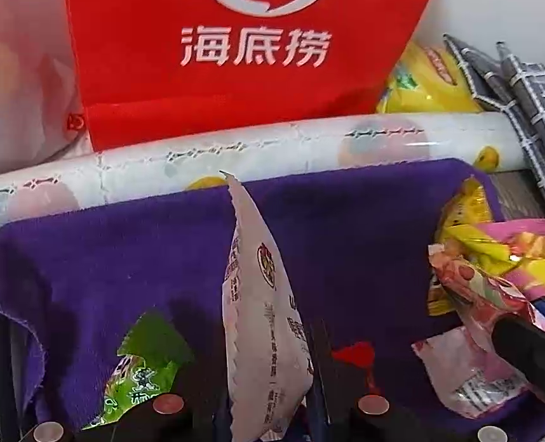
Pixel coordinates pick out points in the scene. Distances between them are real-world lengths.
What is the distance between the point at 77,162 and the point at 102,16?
85mm

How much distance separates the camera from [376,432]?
70mm

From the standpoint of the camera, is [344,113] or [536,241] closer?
[536,241]

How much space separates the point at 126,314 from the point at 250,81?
0.544 feet

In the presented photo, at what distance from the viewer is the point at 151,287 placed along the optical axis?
21.1 centimetres

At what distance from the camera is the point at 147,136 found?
0.843 ft

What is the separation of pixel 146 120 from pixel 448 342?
241 mm

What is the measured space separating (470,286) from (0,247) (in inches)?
8.94

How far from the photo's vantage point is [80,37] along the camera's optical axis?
185mm

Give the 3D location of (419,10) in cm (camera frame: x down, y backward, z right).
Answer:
(-14.4, -22.4, 10.0)

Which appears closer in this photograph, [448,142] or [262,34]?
[262,34]

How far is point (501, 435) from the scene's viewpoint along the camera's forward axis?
6.2 centimetres

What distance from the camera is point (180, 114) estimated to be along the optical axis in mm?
254

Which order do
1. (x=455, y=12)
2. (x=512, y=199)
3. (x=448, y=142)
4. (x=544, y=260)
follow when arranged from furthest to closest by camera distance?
(x=455, y=12) > (x=512, y=199) > (x=448, y=142) > (x=544, y=260)

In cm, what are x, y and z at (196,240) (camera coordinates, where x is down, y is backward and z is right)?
(1.1, -22.9, -4.5)

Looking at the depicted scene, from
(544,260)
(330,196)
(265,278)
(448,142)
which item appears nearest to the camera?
(265,278)

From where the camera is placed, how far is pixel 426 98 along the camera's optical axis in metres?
0.321

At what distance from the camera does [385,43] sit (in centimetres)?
24.5

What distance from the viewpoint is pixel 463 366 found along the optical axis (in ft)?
0.636

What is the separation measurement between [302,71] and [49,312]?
0.717 ft

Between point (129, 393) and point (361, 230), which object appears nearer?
point (129, 393)

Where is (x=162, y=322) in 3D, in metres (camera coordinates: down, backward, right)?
(0.047, -0.172, -0.051)

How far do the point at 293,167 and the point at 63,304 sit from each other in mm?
160
